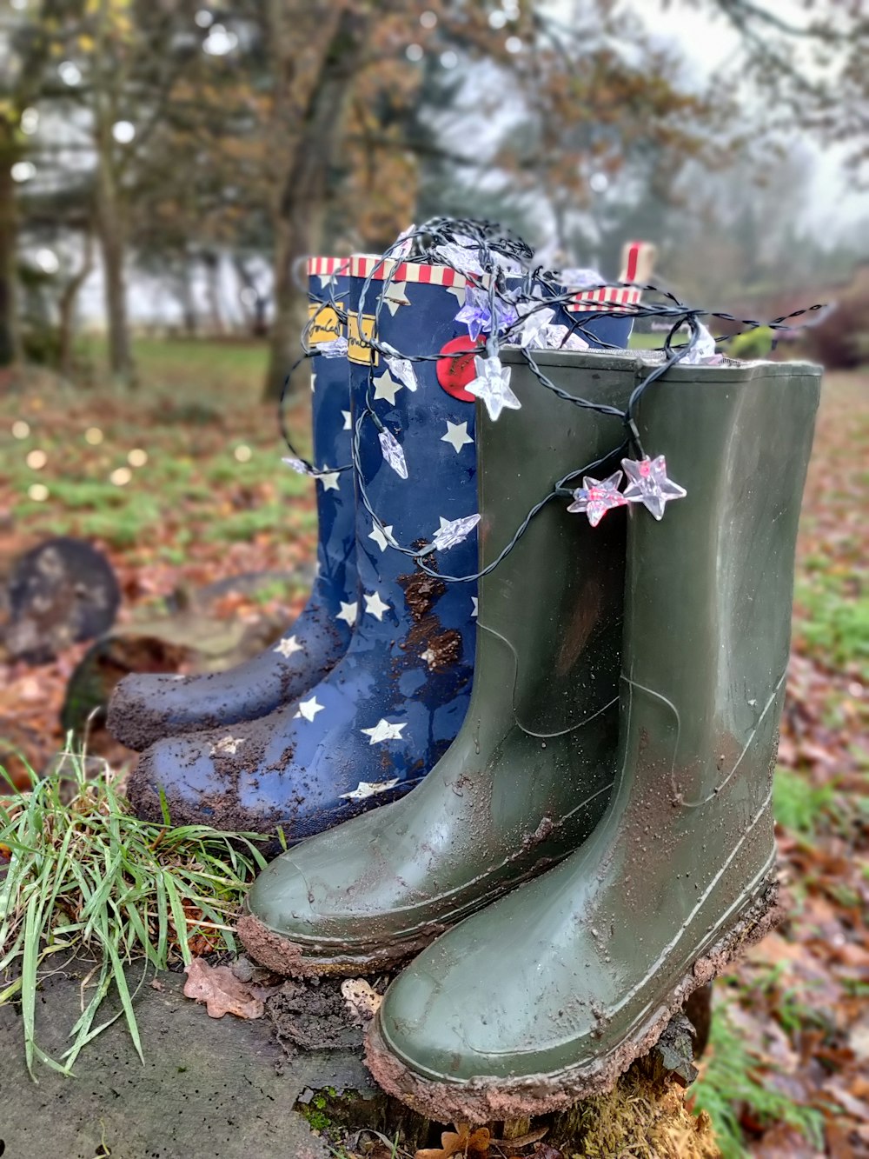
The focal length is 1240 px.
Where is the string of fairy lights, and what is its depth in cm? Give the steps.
Position in the image: (527, 328)
Endpoints: (304, 337), (819, 309)
Apparent span = √((819 − 304)² + (337 − 309)²) = 516 px
Physical span ≈ 23.8 cm
Depth = focal length × physical span ÷ apparent span = 1240 × 23.8 ÷ 516 = 57.2 cm
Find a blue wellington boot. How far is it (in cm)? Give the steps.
Position in the image: (393, 606)
Endpoints: (273, 852), (462, 282)
Apparent span = √((462 − 273)² + (852 − 282)²) = 601 px
Physical span ≈ 32.3 cm
Depth = focal length × physical span ÷ apparent span = 1240 × 32.3 ÷ 601 = 66.6 cm
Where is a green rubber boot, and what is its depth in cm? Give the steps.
Position in the image: (670, 792)
Endpoints: (507, 1116), (803, 369)
Apparent span = √((803 − 507)² + (1116 − 369)²) = 804 px
Physical span ≈ 35.1 cm
Depth = focal length × physical span ÷ apparent span = 1240 × 35.1 ÷ 804 = 54.1 cm
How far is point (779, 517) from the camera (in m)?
0.57
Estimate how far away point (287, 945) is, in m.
0.57
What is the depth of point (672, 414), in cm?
50.6
